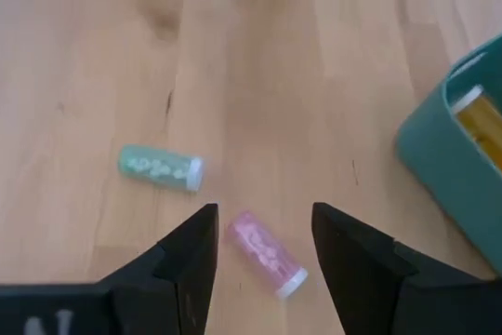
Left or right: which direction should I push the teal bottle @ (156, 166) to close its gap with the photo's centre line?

Right.

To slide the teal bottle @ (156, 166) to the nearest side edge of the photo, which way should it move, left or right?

Left.

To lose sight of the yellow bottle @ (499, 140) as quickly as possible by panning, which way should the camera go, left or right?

Left.

